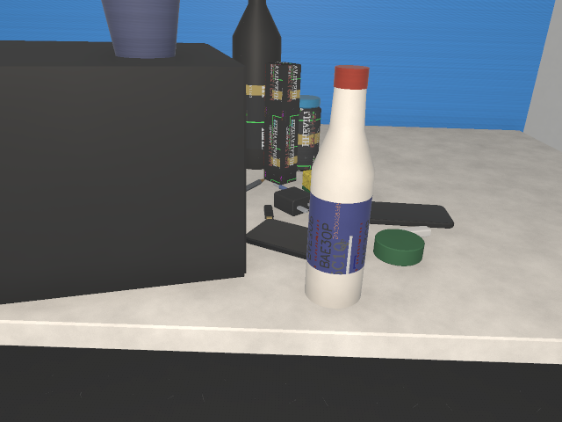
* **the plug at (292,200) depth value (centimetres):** 65
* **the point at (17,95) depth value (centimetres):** 38
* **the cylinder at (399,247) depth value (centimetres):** 54
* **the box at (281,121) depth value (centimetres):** 74
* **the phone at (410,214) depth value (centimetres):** 66
